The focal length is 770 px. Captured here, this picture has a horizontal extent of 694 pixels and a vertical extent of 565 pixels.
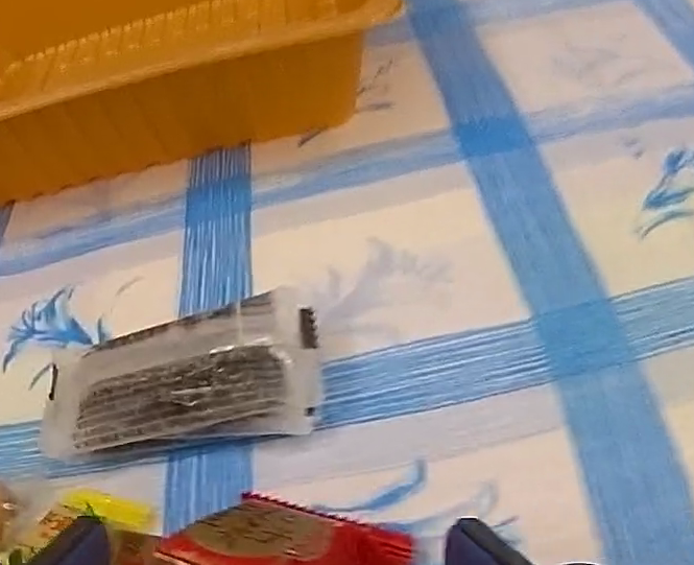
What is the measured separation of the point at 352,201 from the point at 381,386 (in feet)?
0.298

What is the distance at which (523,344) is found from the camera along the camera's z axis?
0.231 m

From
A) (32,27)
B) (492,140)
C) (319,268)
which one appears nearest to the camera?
(319,268)

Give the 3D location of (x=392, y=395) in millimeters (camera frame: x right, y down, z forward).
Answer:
(14, 33, 228)

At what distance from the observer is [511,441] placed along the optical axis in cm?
20.8

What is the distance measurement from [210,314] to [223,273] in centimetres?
4.7

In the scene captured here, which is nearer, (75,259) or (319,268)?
(319,268)

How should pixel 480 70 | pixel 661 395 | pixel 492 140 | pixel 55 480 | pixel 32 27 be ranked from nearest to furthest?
pixel 661 395 < pixel 55 480 < pixel 492 140 < pixel 480 70 < pixel 32 27

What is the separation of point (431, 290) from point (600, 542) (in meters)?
0.102

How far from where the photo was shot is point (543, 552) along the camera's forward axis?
0.182m

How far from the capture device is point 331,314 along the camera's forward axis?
0.840ft

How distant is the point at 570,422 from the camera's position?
208 mm

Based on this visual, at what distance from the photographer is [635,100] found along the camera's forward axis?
307 millimetres

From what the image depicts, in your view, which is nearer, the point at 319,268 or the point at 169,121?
the point at 319,268

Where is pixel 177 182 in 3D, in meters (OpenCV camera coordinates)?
(-0.072, -0.044, 0.331)

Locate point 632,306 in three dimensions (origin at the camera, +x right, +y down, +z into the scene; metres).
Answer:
(0.089, 0.006, 0.232)

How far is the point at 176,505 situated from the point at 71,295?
0.377 feet

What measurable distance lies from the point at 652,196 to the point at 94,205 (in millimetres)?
231

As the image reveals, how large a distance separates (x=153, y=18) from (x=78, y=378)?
0.969ft

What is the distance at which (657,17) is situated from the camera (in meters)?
0.352

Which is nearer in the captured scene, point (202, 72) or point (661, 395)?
point (661, 395)

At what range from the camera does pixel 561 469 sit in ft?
0.649

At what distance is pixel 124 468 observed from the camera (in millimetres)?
227
